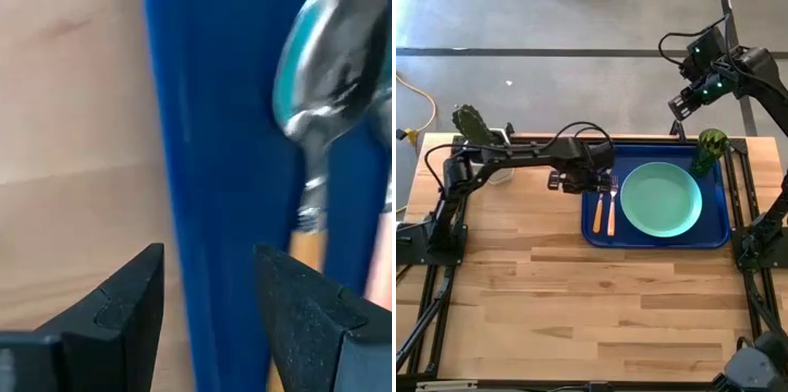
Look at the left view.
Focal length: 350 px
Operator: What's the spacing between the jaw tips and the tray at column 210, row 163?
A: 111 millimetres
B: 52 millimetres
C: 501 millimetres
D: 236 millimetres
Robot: B: 52 millimetres
